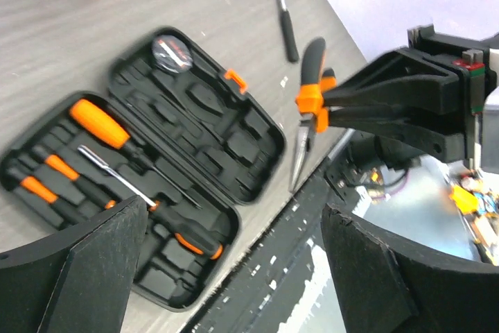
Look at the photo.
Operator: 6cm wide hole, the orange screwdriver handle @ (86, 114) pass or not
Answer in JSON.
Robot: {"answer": true}
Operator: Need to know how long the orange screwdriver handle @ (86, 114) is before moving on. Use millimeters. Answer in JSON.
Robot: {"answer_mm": 66}
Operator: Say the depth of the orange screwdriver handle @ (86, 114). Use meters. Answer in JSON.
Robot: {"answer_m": 0.323}
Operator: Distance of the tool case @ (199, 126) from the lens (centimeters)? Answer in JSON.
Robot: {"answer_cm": 41.5}
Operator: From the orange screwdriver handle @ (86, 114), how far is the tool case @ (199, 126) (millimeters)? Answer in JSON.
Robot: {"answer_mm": 143}
